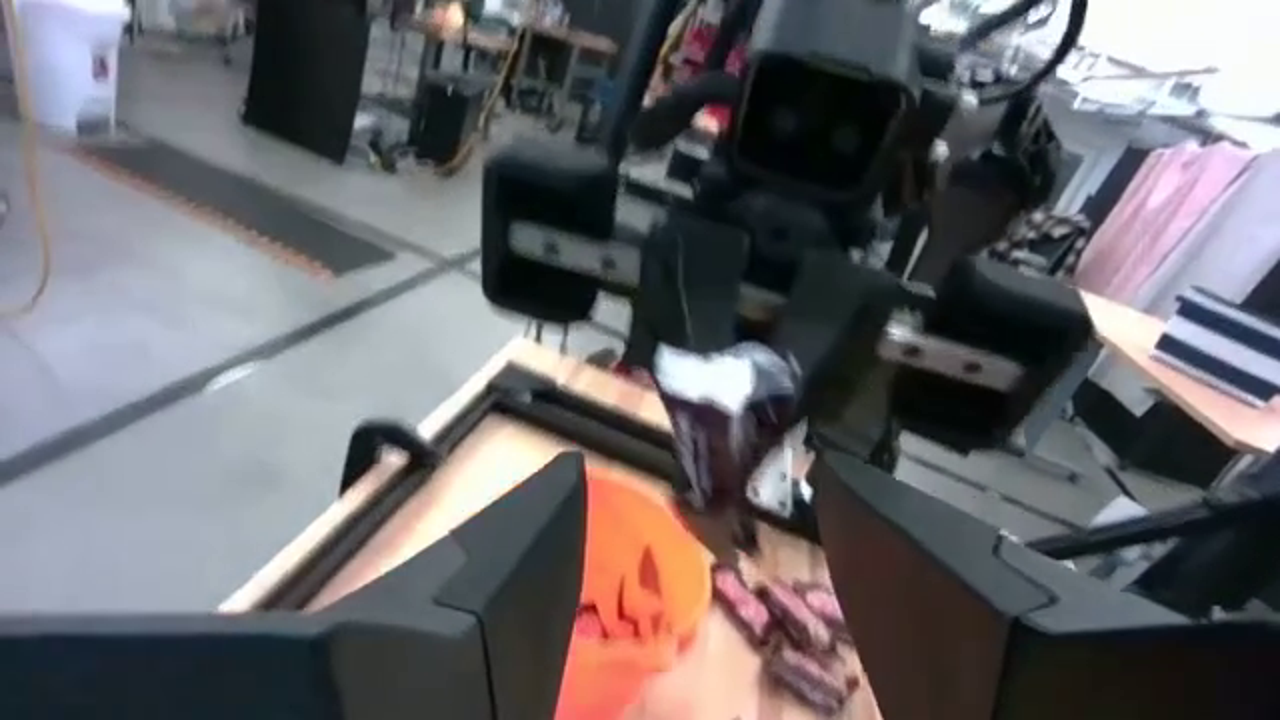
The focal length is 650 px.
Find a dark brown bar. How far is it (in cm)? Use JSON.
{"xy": [727, 419], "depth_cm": 14.4}
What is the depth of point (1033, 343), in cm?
19.6
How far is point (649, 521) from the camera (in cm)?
46.4
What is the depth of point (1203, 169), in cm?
370.7
